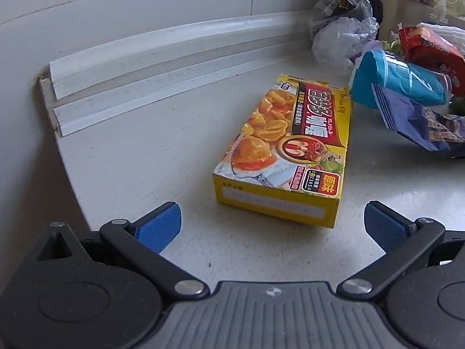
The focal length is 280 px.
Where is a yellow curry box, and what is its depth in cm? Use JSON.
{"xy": [284, 165], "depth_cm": 14.5}
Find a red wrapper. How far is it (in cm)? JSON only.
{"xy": [424, 49], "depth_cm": 22.2}
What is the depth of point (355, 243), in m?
0.132
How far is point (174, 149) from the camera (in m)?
0.183
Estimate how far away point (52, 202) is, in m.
0.220
